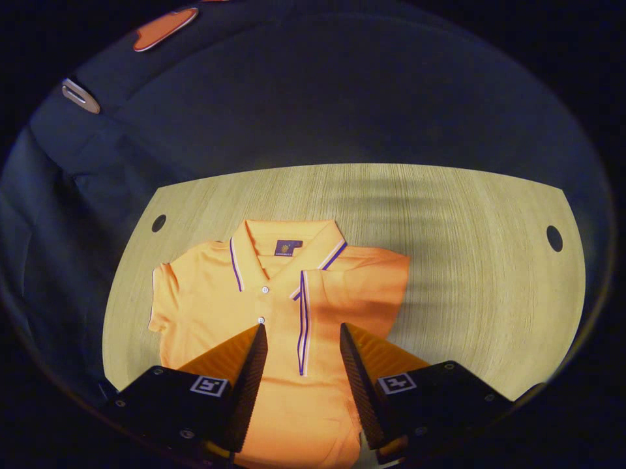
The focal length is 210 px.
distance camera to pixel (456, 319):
17.5 cm
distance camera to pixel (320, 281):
23.5 cm
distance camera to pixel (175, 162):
38.9 cm
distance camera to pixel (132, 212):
51.3 cm
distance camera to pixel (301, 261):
25.7 cm
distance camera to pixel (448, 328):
17.2 cm
